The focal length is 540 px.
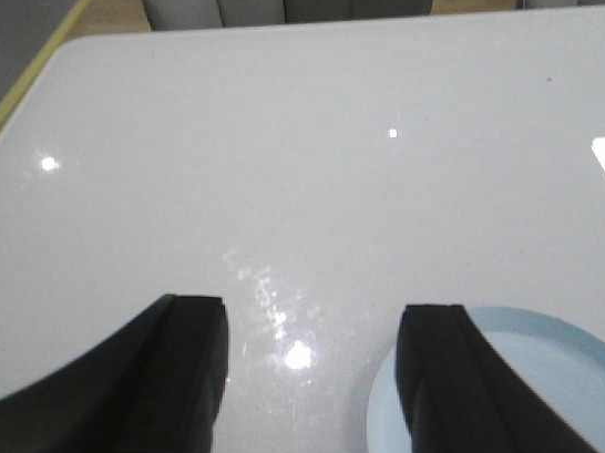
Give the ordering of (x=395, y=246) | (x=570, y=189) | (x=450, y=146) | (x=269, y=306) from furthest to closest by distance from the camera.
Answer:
(x=450, y=146), (x=570, y=189), (x=395, y=246), (x=269, y=306)

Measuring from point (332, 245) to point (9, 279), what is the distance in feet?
0.890

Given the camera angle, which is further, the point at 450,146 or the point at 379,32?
the point at 379,32

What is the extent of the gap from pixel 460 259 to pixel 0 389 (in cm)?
35.6

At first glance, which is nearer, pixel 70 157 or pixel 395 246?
pixel 395 246

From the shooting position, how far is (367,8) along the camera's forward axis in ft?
3.133

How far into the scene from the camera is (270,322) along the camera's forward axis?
41.5 cm

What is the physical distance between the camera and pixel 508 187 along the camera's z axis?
1.631 ft

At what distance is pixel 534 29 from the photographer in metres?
0.697

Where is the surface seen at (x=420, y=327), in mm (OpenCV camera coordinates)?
(23, 19, 104)

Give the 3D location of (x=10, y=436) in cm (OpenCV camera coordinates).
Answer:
(-3.6, 2.6, 6.9)

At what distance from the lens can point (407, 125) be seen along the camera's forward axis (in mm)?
573

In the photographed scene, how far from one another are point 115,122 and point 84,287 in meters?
0.234

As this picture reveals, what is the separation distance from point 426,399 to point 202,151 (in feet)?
1.652

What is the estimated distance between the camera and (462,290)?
1.389 feet

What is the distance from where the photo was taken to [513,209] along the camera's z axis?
1.569ft

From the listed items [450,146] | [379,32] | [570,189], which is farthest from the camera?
[379,32]

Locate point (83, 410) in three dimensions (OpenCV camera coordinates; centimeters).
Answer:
(-2.9, 2.5, 7.5)

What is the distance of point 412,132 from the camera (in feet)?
1.848

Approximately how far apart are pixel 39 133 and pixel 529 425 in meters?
0.633

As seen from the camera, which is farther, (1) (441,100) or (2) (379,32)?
(2) (379,32)

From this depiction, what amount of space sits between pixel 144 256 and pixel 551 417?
1.399ft

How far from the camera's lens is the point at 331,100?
2.019ft
